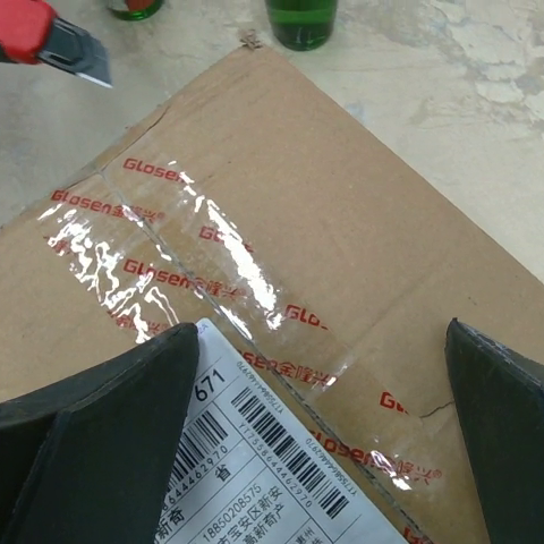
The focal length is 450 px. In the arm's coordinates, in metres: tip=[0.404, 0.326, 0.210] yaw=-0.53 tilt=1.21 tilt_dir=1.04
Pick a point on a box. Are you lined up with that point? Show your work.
Box: at (249, 210)
Where the gripper would land if lowered vertically: (318, 332)
Gap right in the image ≈ -0.025 m
Gap up in the image ≈ 0.045 m
Image right, in the arm's axes = (cos(yaw), sin(yaw)) = (cos(-0.53), sin(-0.53)) = (0.863, -0.506)
Image up, in the arm's axes = (-sin(yaw), cos(yaw)) = (0.506, 0.863)
Move = gap right × image right + gap up × image up = -0.025 × (0.863, -0.506) + 0.045 × (0.506, 0.863) = (0.001, 0.051) m
Target = tip + move = (0.404, 0.326) + (0.001, 0.051) = (0.405, 0.377) m
Distance to move = √(0.001² + 0.051²) = 0.051 m
Lined up (within 0.02 m)? 0.051 ≥ 0.02, so no
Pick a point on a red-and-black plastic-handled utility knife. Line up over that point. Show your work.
Red-and-black plastic-handled utility knife: at (2, 31)
Where the gripper would land if lowered vertically: (318, 332)
Gap right in the image ≈ -0.131 m
Gap up in the image ≈ 0.125 m
Image right, in the arm's axes = (cos(yaw), sin(yaw)) = (cos(-0.53), sin(-0.53)) = (0.863, -0.506)
Image up, in the arm's axes = (-sin(yaw), cos(yaw)) = (0.506, 0.863)
Move = gap right × image right + gap up × image up = -0.131 × (0.863, -0.506) + 0.125 × (0.506, 0.863) = (-0.050, 0.174) m
Target = tip + move = (0.404, 0.326) + (-0.050, 0.174) = (0.354, 0.500) m
Distance to move = √((-0.050)² + 0.174²) = 0.181 m
Already lined up (within 0.02 m)? 0.181 ≥ 0.02, so no
